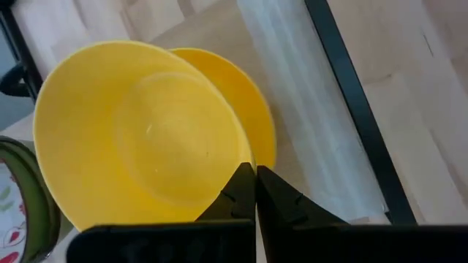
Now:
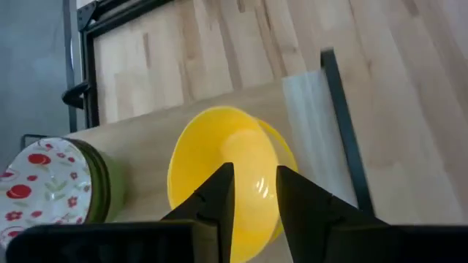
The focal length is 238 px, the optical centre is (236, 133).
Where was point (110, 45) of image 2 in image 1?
[33, 10]
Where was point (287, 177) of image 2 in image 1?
on the gripper
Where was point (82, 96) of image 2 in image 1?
[22, 81]
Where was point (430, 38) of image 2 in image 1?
out of view
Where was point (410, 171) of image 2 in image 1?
[414, 79]
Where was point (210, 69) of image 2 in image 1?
[158, 10]
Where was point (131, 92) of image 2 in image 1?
hidden
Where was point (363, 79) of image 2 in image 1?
out of view
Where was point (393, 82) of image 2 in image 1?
out of view
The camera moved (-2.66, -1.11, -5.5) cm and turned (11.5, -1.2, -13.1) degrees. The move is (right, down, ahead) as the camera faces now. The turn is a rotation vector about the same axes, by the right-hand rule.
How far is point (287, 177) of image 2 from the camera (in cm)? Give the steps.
Same point in image 1: it moves with the camera, so can't triangulate
Depth ~ 9.0 cm
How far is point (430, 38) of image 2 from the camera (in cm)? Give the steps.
Same point in image 1: out of view, so can't triangulate
Depth ~ 34.5 cm
